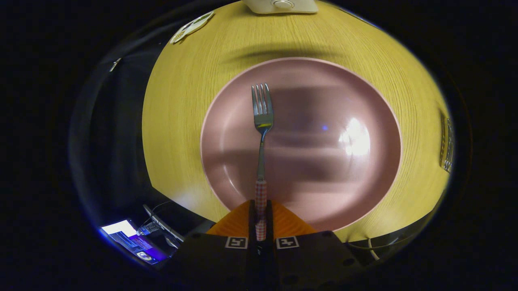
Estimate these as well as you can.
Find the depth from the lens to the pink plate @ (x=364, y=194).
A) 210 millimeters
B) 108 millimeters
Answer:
B
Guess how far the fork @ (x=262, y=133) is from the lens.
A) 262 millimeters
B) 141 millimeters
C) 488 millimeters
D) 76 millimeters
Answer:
B
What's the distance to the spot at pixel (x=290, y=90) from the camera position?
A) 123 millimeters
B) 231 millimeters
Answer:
A
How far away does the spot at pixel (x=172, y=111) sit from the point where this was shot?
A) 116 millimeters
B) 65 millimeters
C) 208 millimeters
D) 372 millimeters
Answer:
C
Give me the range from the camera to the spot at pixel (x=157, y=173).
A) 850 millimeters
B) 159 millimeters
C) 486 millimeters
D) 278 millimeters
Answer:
D
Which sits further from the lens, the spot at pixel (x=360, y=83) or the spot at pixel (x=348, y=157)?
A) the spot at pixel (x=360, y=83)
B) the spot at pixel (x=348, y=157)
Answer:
B
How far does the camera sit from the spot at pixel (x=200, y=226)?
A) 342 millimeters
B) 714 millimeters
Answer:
B
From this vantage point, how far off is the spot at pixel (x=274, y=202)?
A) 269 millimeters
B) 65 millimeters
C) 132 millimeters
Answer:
C
